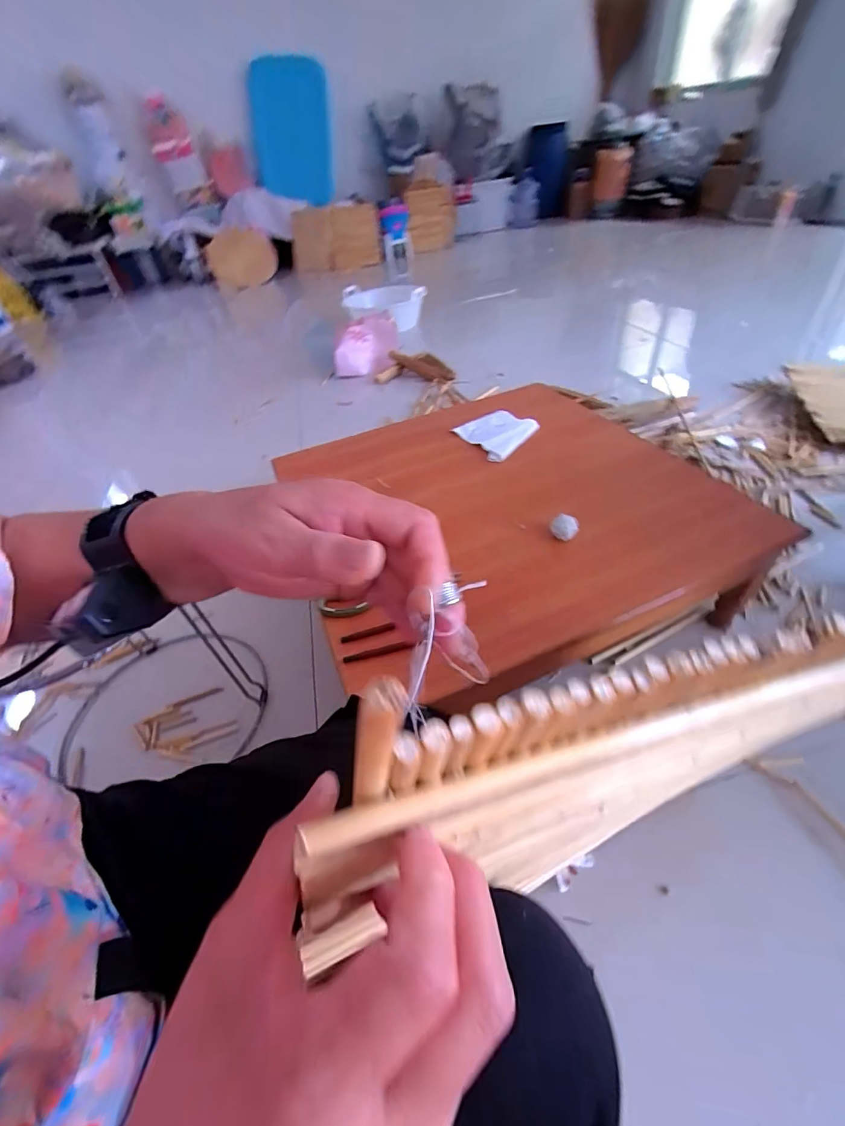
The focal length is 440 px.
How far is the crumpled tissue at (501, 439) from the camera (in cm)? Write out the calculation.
Edges: (452, 430), (538, 429)
Actual size ≈ 18.8 cm
Size in pixels = sqrt((538 - 452)^2 + (430 - 429)^2) = 86 px
Depth = focal length * actual size / size in pixels = 440 * 18.8 / 86 = 96.2 cm
